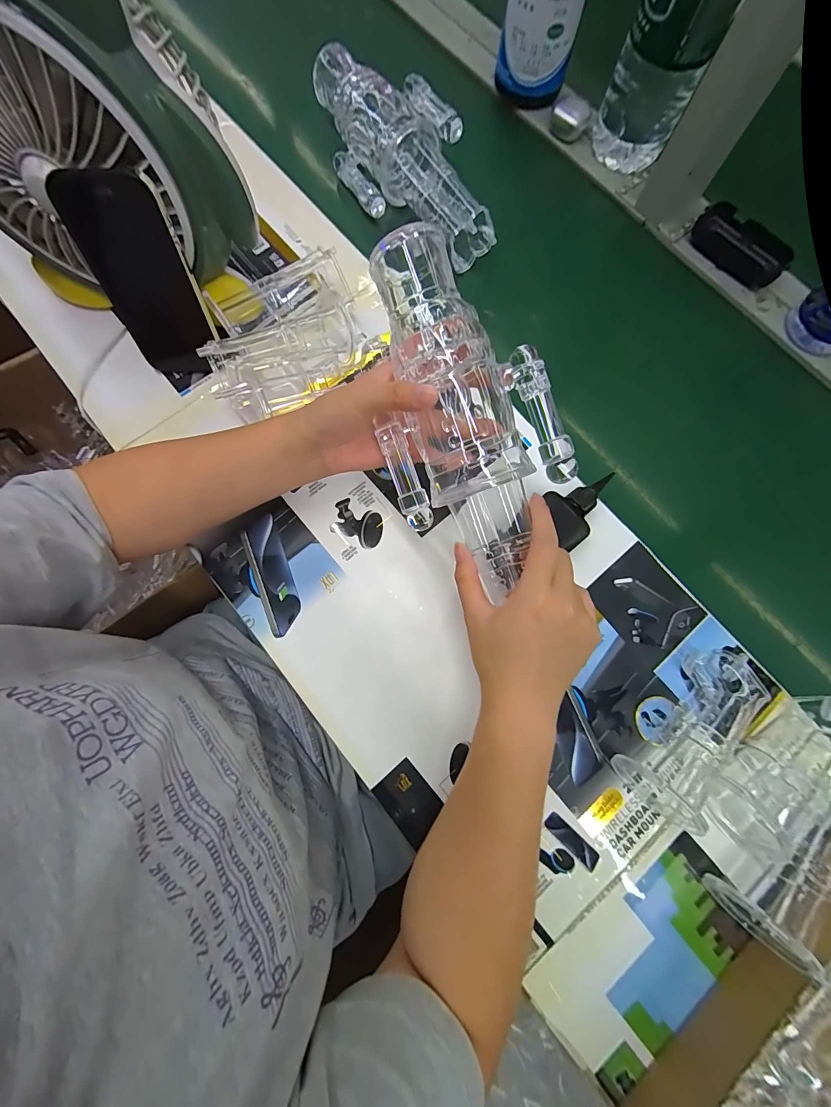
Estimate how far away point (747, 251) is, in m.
0.445
